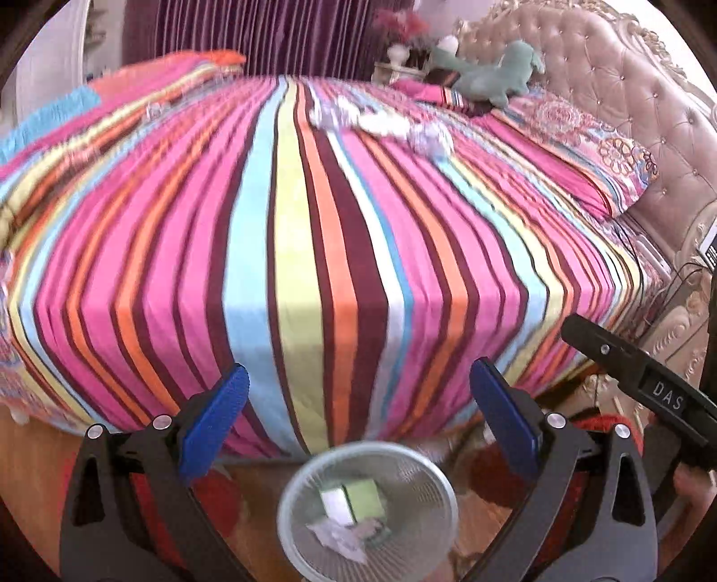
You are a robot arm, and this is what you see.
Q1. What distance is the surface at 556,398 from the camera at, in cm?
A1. 57.3 cm

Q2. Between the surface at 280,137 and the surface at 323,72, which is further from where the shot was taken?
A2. The surface at 323,72

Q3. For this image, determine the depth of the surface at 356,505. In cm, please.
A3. 40.1 cm

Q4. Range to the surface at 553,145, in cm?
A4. 59.3 cm

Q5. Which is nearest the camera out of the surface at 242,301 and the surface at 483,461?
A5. The surface at 242,301

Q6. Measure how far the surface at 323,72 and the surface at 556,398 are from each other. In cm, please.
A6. 313.6 cm

